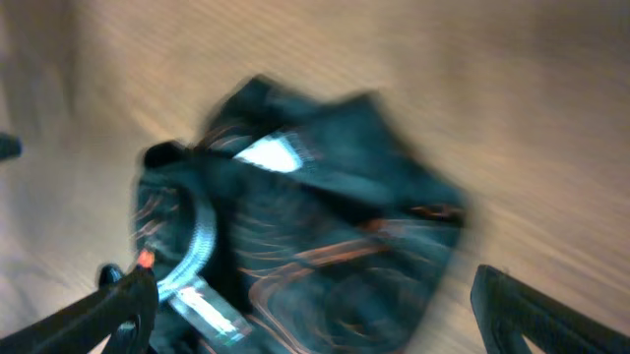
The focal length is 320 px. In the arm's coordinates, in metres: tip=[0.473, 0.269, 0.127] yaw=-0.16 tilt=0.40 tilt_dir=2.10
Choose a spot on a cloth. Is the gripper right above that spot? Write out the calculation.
Cloth: pixel (340, 229)
Going straight down, the gripper lands at: (363, 203)
Gap right in the picture ≈ -0.014 m
Gap up in the picture ≈ -0.019 m
Picture right, in the arm's axes = (cos(yaw), sin(yaw)) = (cos(-0.16), sin(-0.16)) = (0.987, -0.159)
Picture up, in the arm's axes = (-sin(yaw), cos(yaw)) = (0.159, 0.987)
Move = gap right × picture right + gap up × picture up = -0.014 × (0.987, -0.159) + (-0.019) × (0.159, 0.987) = (-0.017, -0.017) m
Goal = tip + move = (0.473, 0.269) + (-0.017, -0.017) = (0.456, 0.252) m
Length of the move = √((-0.017)² + (-0.017)²) = 0.024 m
Lined up (within 0.02 m)? 0.024 ≥ 0.02, so no
